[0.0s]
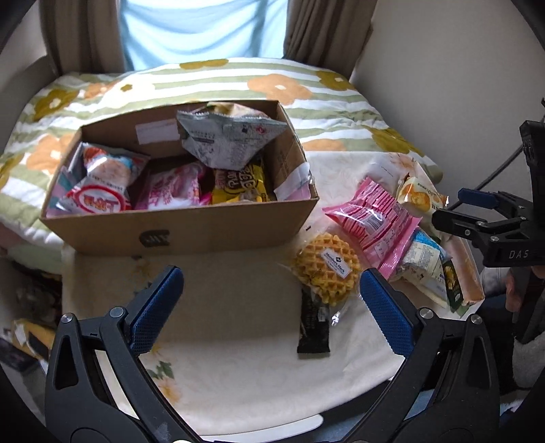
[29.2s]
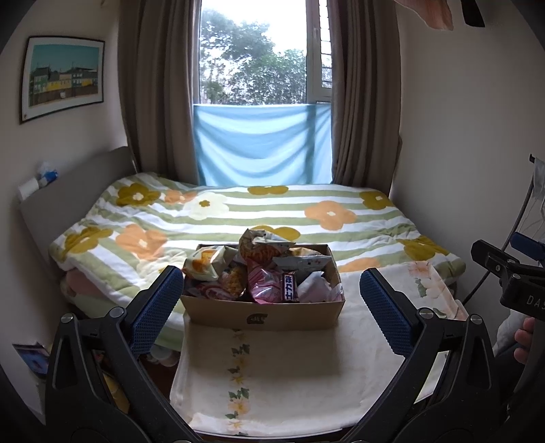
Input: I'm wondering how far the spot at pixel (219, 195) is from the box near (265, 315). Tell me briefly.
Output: About 106.0 cm.
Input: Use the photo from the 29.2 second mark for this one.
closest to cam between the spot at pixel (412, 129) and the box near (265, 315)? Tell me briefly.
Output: Going with the box near (265, 315).
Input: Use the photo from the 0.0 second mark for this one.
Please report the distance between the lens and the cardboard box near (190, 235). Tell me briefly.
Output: The camera is 20.4 cm from the cardboard box near (190, 235).
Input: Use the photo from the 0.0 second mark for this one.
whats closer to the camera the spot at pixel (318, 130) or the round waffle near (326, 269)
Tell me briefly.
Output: Pretty sure it's the round waffle near (326, 269).
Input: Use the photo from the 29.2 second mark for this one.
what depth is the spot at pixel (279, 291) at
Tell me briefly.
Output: About 37.4 cm from the camera.
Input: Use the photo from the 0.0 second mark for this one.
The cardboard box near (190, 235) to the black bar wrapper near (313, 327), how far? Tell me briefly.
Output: ~17.4 cm
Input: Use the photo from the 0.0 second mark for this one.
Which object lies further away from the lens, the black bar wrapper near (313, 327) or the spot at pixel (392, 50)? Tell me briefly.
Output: Looks like the spot at pixel (392, 50).
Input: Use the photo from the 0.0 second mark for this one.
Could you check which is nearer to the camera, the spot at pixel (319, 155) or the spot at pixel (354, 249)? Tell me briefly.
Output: Going with the spot at pixel (354, 249).
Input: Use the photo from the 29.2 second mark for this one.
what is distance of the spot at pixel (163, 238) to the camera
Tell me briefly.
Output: Depth: 93.4 cm.
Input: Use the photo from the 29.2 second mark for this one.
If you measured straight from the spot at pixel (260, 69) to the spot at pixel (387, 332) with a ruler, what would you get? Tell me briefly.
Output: My estimate is 173.3 cm.
